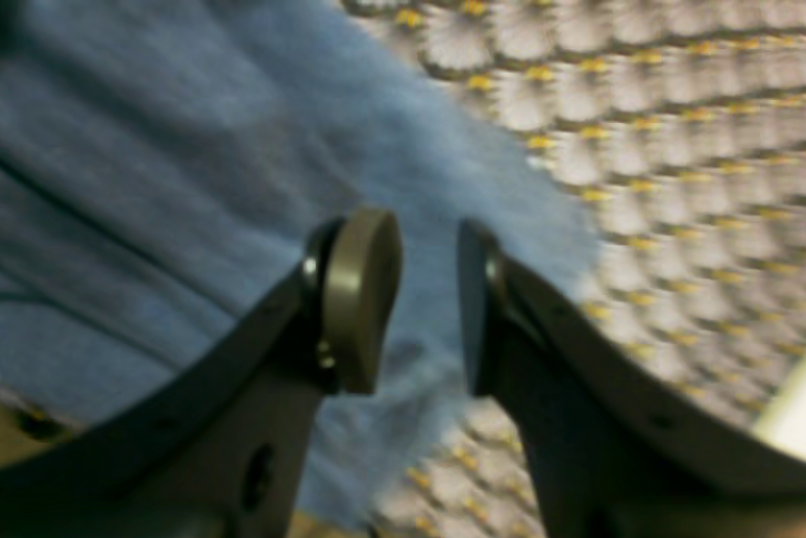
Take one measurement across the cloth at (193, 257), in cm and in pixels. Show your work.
Physical span ≈ 16.6 cm
Endpoints: (76, 418), (359, 32)
Span in pixels = √((359 − 76)² + (418 − 32)²) = 479 px
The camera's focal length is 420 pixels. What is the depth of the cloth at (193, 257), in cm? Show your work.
Depth = focal length × physical span ÷ span in pixels = 420 × 16.6 ÷ 479 = 14.6 cm
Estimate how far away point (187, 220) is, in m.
0.140
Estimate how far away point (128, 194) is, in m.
0.134
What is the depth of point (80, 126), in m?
0.129
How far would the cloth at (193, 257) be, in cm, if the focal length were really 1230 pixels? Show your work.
Depth = focal length × physical span ÷ span in pixels = 1230 × 16.6 ÷ 479 = 42.6 cm
